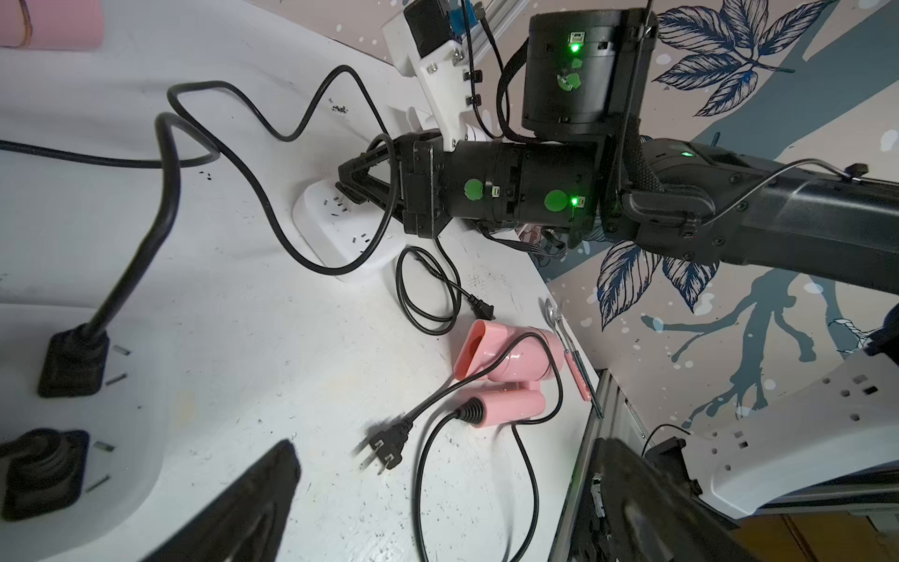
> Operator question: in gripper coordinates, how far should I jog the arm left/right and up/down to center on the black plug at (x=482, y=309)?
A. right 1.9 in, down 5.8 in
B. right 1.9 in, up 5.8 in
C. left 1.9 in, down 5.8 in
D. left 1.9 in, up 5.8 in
A.
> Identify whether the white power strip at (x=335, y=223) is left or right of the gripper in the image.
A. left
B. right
A.
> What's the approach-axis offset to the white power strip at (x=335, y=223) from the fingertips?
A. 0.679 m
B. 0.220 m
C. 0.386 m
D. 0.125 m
B.
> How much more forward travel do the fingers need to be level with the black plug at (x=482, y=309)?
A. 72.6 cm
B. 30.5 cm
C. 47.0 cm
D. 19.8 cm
B.
